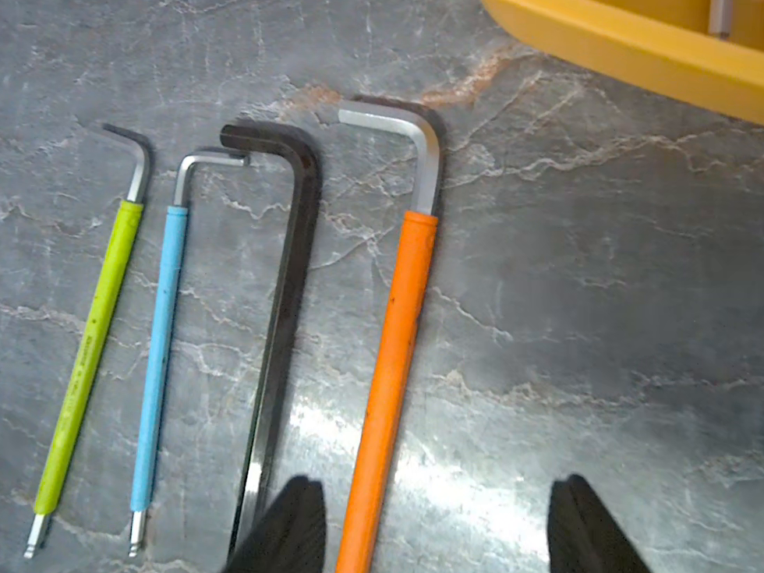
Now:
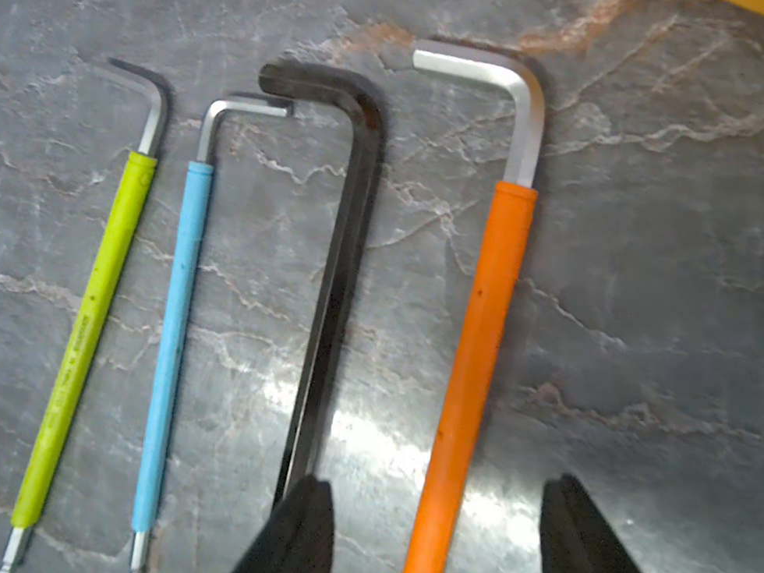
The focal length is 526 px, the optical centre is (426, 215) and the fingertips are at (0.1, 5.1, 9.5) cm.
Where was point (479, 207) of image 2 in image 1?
[394, 232]
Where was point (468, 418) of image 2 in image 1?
[391, 403]
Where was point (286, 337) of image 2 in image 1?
[249, 345]
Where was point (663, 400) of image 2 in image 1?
[543, 379]
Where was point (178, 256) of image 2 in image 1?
[162, 284]
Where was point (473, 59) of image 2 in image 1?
[385, 115]
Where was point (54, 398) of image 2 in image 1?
[66, 405]
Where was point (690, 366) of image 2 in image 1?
[561, 350]
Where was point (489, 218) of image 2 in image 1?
[400, 241]
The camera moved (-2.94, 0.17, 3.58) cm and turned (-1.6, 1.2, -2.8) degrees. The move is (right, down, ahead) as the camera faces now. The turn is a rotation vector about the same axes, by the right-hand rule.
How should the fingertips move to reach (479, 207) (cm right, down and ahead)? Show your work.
Match in image 1: (394, 232)
Lens distortion: small
Without the rotation = (394, 232) rotated by (1.6, -1.2, 2.8) degrees = (383, 215)
Parallax in x = 383 - 479 = -96 px
Pixels from centre = 383 - 426 = -43 px
Depth = (focal length × move right - pixels from centre × move ahead) / parallax = (526 × (-2.94) - (-43) × 3.58) / (-96) = (-1546.44 - (-153.94)) / (-96) = -1392.5 / (-96) = 14.5 cm
Right of the camera = (x - centre x) × depth / focal length = (479 - 426) × 14.5 / 526 = 1.5 cm
Down from the camera = (y - centre y) × depth / focal length = (207 - 215) × 14.5 / 526 = -0.2 cm
Offset = (right, down, depth) - fingertips = (1.5, -0.2, 14.5) - (0.1, 5.1, 9.5) = (1.4, -5.3, 5.0) cm
Between the fingers? no
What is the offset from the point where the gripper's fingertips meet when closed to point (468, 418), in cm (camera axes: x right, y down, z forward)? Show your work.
Match in image 1: (391, 403)
Lens distortion: small
Without the rotation = (391, 403) rotated by (1.6, -1.2, 2.8) degrees = (372, 385)
Parallax in x = 372 - 468 = -96 px
Pixels from centre = 372 - 426 = -54 px
Depth = (focal length × move right - pixels from centre × move ahead) / parallax = (526 × (-2.94) - (-54) × 3.58) / (-96) = (-1546.44 - (-193.32)) / (-96) = -1353.12 / (-96) = 14.1 cm
Right of the camera ≈ 1.1 cm
Down from the camera ≈ 5.1 cm
Offset = (right, down, depth) - fingertips = (1.1, 5.1, 14.1) - (0.1, 5.1, 9.5) = (1.0, 0.0, 4.6) cm
Between the fingers? no
